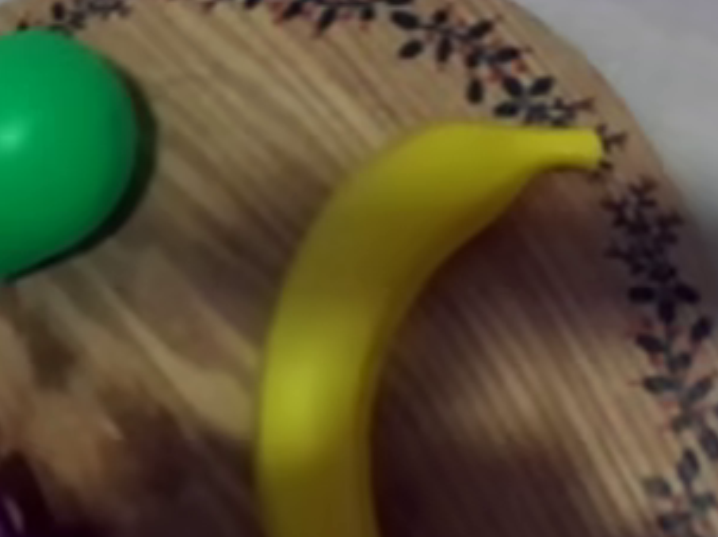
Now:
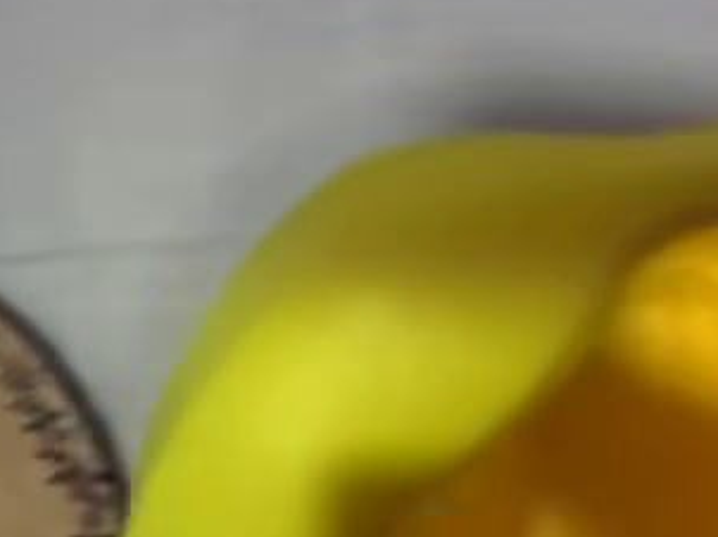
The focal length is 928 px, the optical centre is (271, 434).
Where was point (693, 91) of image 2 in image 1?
out of view
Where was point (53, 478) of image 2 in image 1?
[652, 375]
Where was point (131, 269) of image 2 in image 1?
out of view
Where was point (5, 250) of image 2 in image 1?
[642, 43]
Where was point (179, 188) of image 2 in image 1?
out of view
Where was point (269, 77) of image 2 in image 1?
out of view
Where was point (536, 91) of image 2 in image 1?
out of view
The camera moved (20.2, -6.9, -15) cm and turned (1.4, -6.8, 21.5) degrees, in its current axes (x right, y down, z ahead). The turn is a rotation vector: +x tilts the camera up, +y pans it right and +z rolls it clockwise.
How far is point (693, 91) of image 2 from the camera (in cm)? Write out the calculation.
Match in image 1: out of view, so can't triangulate
Depth ≈ 28.9 cm
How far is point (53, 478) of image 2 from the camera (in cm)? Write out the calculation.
Match in image 1: (652, 375)
Lens distortion: too large to triangulate
Depth ≈ 36.7 cm
